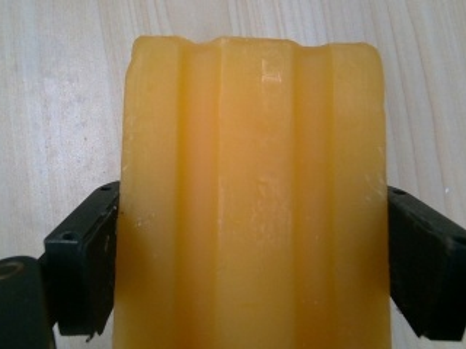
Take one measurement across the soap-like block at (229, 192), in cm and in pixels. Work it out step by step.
Real span ≈ 6.7 cm
Endpoints: (121, 192), (385, 192)
Span in pixels = 385 − 121 = 264 px
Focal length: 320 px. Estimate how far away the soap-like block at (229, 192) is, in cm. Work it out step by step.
Distance from the camera = focal length × real span ÷ span in pixels = 320 × 6.7 ÷ 264 = 8.1 cm
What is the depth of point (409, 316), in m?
0.075
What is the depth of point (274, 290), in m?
0.076
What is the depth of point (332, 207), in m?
0.079
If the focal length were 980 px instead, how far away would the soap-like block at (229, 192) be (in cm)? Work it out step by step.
Distance from the camera = focal length × real span ÷ span in pixels = 980 × 6.7 ÷ 264 = 24.9 cm
